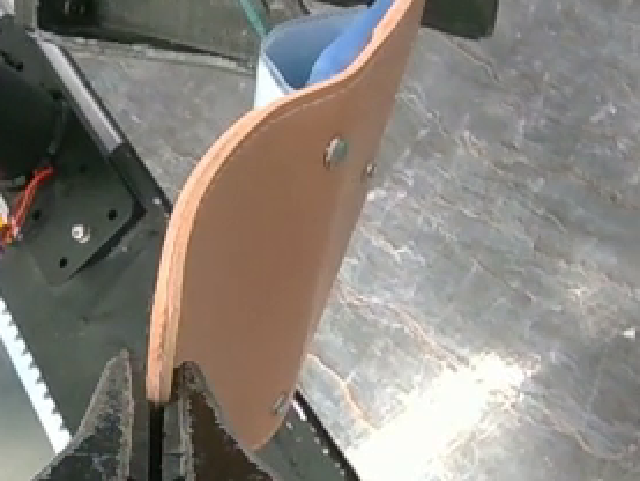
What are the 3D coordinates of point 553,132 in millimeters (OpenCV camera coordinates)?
(99, -46, 414)

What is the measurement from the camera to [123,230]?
49.3cm

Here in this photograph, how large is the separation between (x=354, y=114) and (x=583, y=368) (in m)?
0.231

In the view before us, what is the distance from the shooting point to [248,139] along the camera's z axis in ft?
0.503

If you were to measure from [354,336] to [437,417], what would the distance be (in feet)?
0.175

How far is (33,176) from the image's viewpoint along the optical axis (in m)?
0.517

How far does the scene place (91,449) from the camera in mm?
99

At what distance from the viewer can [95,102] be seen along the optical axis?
0.534 m

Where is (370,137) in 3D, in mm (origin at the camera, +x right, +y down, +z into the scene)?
(10, -22, 201)

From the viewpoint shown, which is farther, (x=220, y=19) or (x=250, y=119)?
(x=220, y=19)

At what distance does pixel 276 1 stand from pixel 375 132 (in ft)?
0.134

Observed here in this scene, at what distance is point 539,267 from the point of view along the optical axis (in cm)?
40.0

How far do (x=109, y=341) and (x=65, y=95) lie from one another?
0.159m

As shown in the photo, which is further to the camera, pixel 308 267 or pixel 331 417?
pixel 331 417

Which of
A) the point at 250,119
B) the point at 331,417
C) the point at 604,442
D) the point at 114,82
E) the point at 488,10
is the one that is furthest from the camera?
the point at 114,82

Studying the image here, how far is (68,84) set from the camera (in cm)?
54.4

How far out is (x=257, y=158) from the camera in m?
0.157

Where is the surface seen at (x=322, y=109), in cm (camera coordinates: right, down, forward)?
(0.0, -2.4, 17.1)

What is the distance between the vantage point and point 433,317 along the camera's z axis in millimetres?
412

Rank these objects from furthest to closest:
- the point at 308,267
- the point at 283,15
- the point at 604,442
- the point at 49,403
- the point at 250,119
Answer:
the point at 49,403, the point at 604,442, the point at 283,15, the point at 308,267, the point at 250,119

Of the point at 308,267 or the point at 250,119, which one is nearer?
the point at 250,119

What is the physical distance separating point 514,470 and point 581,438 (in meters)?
0.029

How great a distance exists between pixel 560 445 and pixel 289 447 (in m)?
0.118
